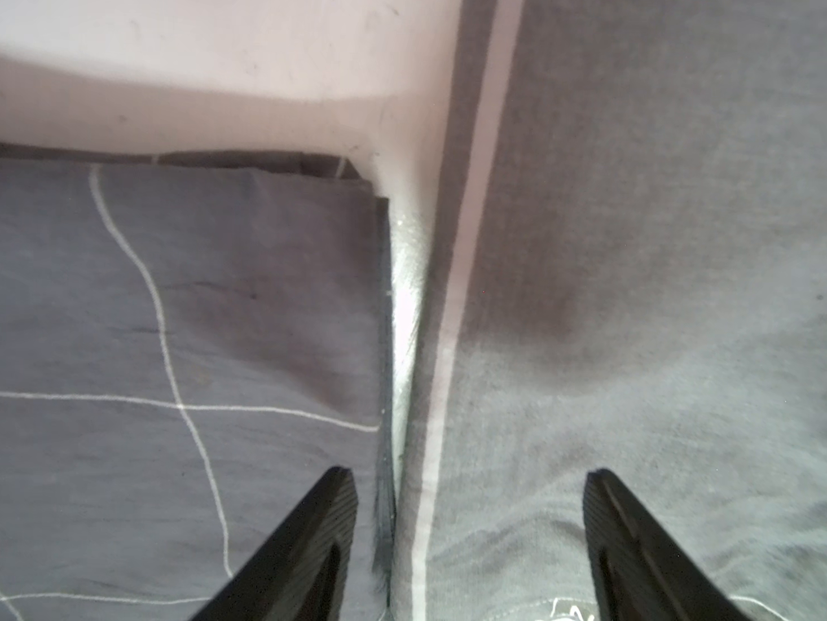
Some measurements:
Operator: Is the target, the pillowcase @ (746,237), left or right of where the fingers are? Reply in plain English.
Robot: right
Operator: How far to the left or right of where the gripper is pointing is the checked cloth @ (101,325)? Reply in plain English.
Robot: Maybe 92 mm left.
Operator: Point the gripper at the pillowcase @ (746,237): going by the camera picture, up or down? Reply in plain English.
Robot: Up, toward the pillowcase @ (746,237).
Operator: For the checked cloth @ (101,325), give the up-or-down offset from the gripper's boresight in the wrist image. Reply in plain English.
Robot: Estimate: 35 mm up.
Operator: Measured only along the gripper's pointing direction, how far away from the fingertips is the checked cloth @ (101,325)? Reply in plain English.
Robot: The checked cloth @ (101,325) is 18 mm ahead.
